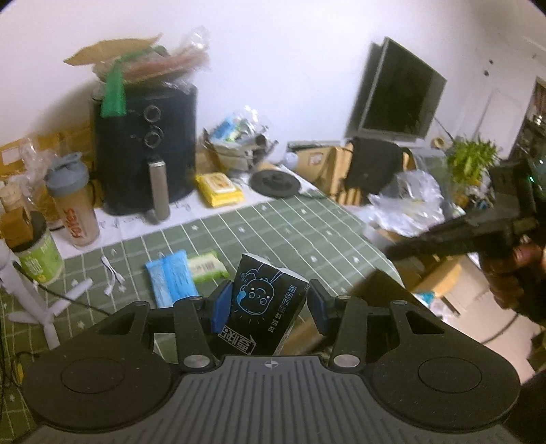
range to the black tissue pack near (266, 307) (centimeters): 13.4
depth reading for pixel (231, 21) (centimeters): 64.5
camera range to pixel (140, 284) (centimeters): 41.0
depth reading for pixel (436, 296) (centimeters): 95.7
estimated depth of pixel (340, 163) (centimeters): 75.4
